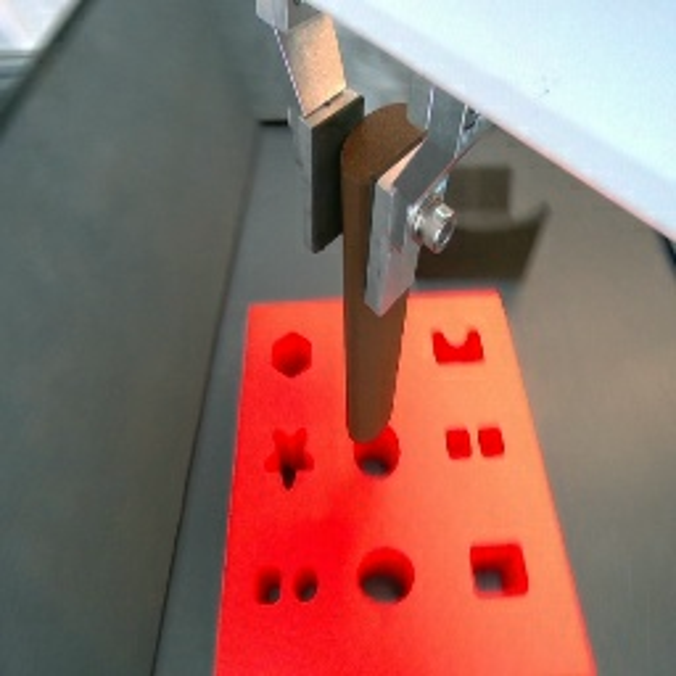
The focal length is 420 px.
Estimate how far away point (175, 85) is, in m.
0.480
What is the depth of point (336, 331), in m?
0.364
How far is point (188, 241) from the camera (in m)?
0.431
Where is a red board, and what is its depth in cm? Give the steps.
Location: (542, 476)
Edge pixels: (233, 483), (547, 483)
Apparent size = 547 − 233 = 314 px
Real size ≈ 22.8 cm
Depth = focal length × real size / apparent size = 420 × 22.8 / 314 = 30.5 cm
